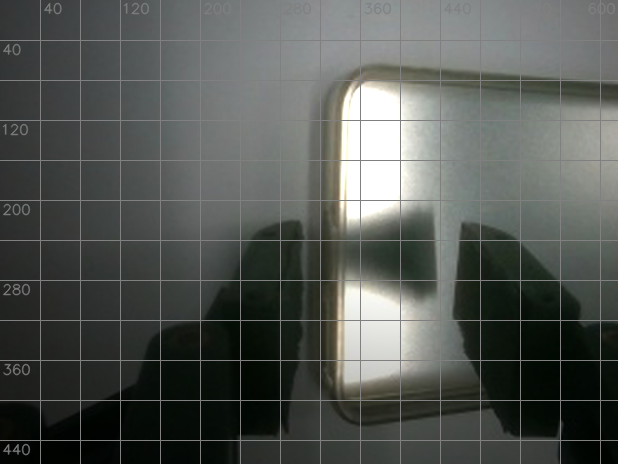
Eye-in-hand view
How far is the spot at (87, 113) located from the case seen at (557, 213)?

0.115 meters.

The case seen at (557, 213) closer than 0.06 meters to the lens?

No.

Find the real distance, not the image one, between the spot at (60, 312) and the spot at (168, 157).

0.038 meters.

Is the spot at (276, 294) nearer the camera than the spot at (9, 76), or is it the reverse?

The spot at (276, 294).

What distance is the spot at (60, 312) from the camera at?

0.101 meters.

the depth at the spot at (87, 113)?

0.095 meters.

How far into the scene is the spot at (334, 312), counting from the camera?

0.114 meters.

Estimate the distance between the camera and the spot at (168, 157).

0.100 meters.

